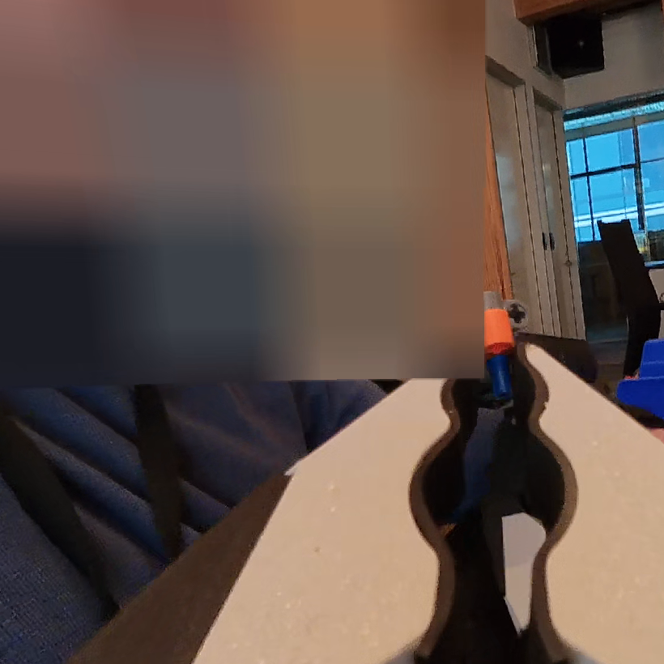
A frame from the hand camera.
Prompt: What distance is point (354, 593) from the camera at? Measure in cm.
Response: 7.4 cm.

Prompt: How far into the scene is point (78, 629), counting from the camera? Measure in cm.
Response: 26.2 cm.

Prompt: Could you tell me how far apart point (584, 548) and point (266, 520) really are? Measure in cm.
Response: 4.2 cm.

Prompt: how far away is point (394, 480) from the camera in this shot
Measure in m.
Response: 0.092 m.

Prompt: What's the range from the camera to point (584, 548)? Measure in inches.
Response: 2.9 in.

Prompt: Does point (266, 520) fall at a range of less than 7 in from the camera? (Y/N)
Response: Y.

